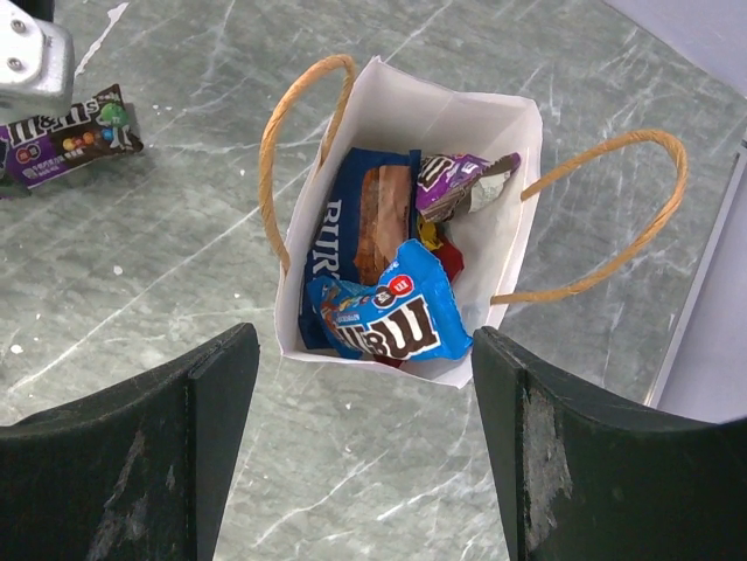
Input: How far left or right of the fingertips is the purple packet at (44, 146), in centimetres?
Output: left: 26
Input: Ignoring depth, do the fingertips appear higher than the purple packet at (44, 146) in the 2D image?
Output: no
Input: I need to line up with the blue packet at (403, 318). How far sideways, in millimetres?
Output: right: 14
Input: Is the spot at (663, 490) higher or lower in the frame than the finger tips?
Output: lower
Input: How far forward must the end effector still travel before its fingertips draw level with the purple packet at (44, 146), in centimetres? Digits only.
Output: 22
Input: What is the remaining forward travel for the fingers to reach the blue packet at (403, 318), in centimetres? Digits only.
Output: 5
